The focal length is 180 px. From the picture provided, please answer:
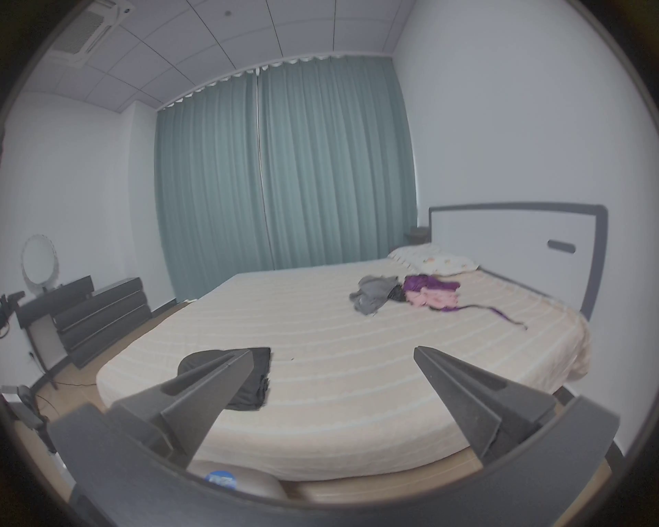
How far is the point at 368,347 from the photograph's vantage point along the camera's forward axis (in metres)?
0.55

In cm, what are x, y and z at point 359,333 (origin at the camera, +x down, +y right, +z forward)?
(25.5, 11.1, 62.1)

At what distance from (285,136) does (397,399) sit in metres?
2.23

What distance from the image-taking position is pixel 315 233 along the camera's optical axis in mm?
1911

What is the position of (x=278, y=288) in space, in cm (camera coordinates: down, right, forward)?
(16.6, -33.9, 117.2)

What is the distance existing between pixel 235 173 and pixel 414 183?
2.02 m

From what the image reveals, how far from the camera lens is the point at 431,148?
1341 mm

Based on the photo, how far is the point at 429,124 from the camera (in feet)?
4.13

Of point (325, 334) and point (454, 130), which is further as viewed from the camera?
point (454, 130)

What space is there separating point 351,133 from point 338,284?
1.64 m

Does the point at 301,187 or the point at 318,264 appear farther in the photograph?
the point at 318,264

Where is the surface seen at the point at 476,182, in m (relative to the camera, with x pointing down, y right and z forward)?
(-0.552, 0.993, 0.924)

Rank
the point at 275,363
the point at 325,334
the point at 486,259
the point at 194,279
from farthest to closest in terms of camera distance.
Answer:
1. the point at 194,279
2. the point at 486,259
3. the point at 325,334
4. the point at 275,363

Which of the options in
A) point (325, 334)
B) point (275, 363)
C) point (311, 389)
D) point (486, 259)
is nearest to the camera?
point (311, 389)

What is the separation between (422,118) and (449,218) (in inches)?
42.01

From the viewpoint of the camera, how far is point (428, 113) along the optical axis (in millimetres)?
1204

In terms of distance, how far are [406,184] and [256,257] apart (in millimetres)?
1878

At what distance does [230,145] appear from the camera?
1650 mm

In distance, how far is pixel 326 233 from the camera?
6.283ft

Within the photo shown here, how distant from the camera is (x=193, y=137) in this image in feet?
5.24

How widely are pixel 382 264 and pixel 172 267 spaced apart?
2681mm

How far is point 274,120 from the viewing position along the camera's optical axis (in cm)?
159.6
